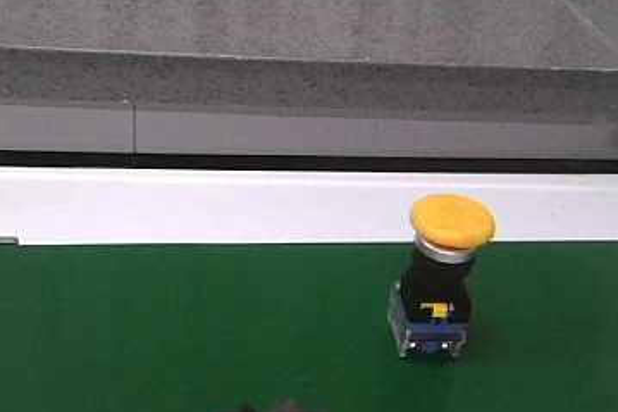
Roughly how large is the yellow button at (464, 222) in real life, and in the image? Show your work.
Physical size ≈ 3.6 cm
Opposite edges: (412, 222), (494, 222)
Apparent size = 494 − 412 = 82 px
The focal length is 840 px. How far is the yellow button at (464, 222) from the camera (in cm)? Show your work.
Distance = focal length × physical size ÷ apparent size = 840 × 3.6 ÷ 82 = 36.9 cm
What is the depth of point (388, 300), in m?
0.442
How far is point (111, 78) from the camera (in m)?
0.605
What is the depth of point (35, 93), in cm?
60.8
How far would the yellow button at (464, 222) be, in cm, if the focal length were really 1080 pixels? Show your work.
Distance = focal length × physical size ÷ apparent size = 1080 × 3.6 ÷ 82 = 47.4 cm
